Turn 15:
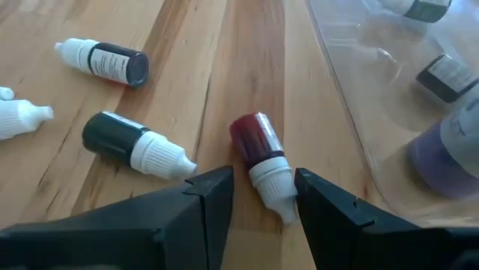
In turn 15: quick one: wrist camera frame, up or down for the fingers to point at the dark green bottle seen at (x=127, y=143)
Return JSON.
{"result": "up"}

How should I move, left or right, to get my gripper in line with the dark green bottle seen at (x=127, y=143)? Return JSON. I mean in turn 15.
{"result": "left"}

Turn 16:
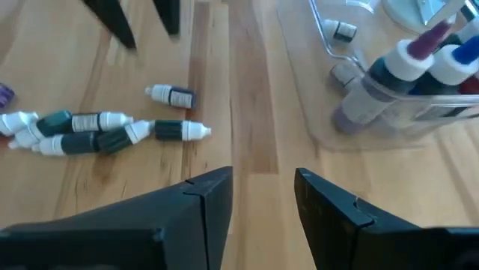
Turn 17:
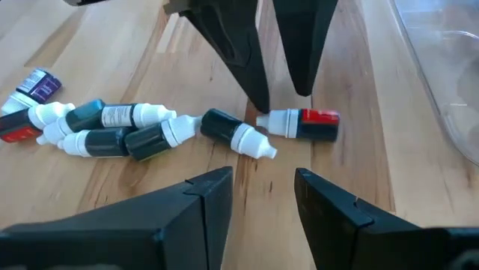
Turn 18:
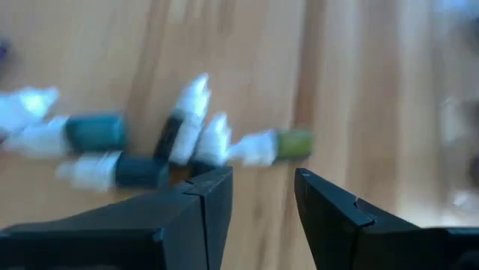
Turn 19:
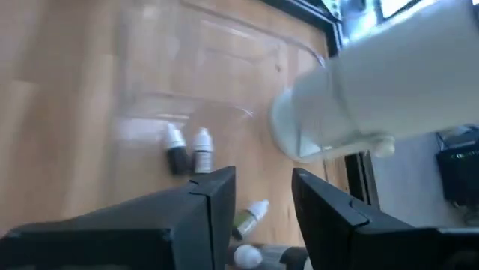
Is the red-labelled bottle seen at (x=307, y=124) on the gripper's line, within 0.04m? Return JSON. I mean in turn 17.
{"result": true}

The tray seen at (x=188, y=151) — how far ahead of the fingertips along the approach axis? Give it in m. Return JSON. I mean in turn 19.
{"result_m": 0.119}

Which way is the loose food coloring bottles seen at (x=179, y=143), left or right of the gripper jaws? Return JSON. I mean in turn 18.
{"result": "left"}

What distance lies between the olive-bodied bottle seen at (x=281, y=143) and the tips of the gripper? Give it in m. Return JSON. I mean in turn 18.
{"result_m": 0.037}

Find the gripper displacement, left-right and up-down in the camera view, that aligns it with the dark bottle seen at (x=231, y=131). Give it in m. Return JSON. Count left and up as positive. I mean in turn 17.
{"left_m": 0.018, "up_m": 0.007}

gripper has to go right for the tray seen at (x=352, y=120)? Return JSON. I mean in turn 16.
{"result": true}

